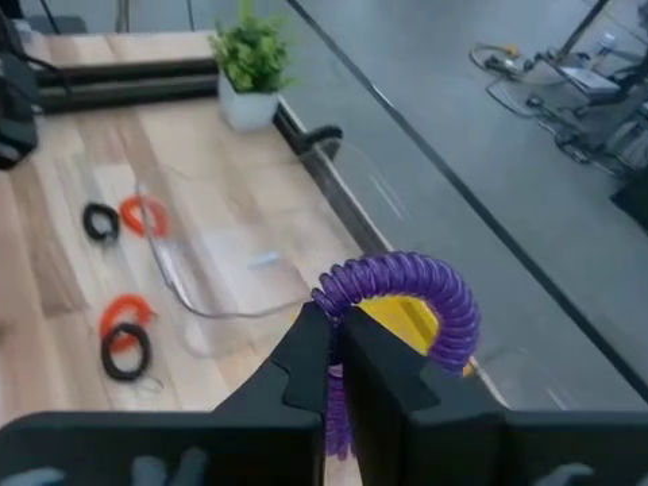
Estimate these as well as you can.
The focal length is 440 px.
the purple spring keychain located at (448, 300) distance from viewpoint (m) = 0.11
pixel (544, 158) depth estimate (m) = 2.62
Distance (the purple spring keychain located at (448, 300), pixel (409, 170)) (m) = 2.13
